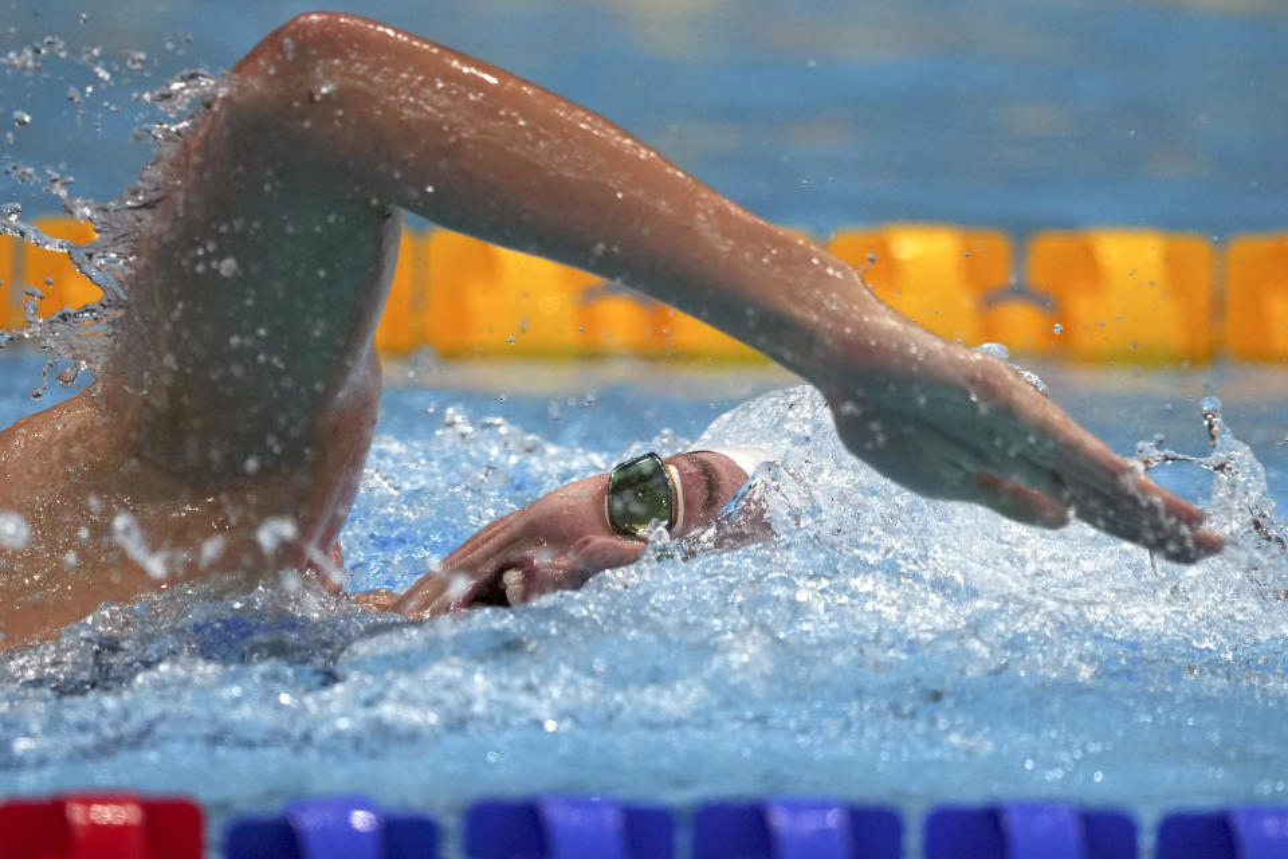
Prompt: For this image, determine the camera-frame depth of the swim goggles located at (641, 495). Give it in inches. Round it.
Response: 47

